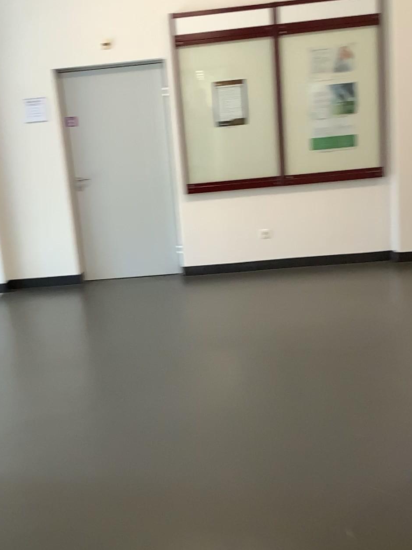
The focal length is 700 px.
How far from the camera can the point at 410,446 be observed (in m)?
3.22

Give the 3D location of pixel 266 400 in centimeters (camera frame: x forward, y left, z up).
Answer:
(381, -33, -68)

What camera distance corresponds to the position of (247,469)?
312cm

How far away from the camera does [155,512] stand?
283cm

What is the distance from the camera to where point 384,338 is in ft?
15.1

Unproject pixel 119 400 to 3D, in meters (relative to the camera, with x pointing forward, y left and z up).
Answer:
(3.94, 0.49, -0.71)

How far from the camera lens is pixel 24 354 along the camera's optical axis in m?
4.75

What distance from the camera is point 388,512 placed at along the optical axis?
2744 mm

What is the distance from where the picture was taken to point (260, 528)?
269 cm

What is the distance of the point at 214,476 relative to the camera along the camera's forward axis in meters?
3.08

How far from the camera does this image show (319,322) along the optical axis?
503cm
